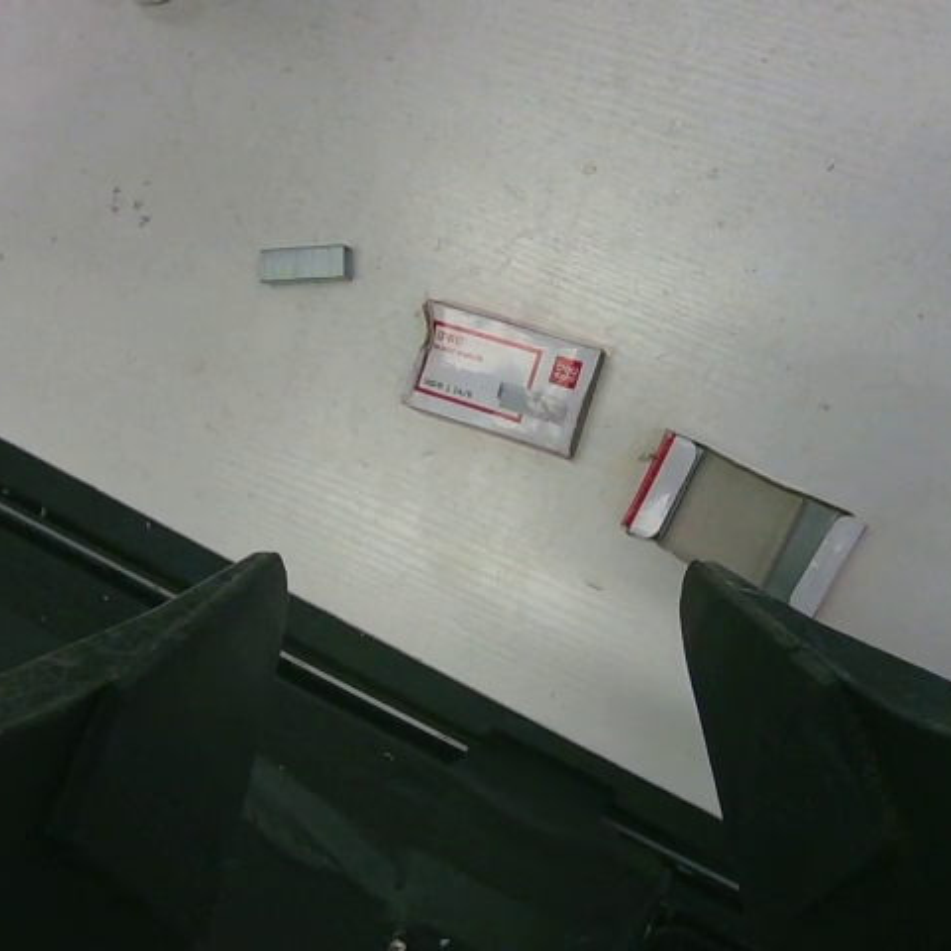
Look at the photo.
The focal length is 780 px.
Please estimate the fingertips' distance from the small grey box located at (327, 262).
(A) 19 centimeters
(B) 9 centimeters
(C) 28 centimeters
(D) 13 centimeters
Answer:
A
